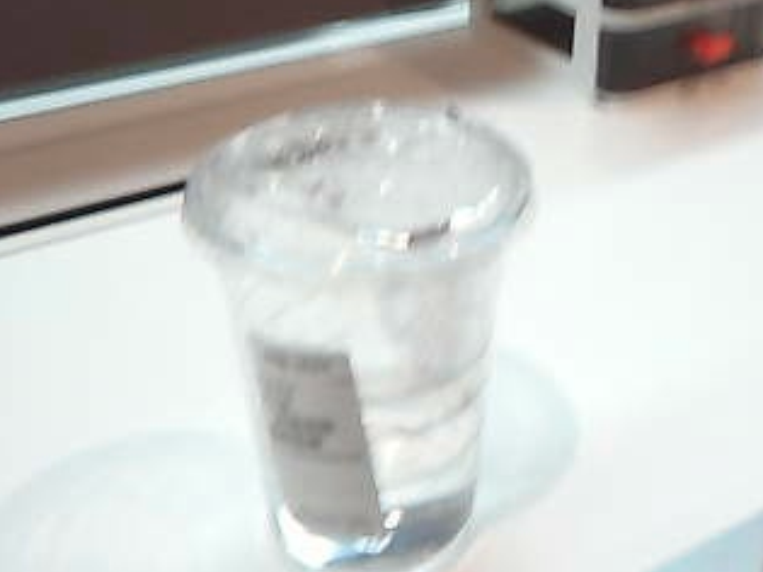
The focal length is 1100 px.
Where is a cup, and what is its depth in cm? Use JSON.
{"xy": [357, 224], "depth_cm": 28.0}
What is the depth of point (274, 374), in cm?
29.1
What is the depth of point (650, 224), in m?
0.516
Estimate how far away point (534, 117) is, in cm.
62.2
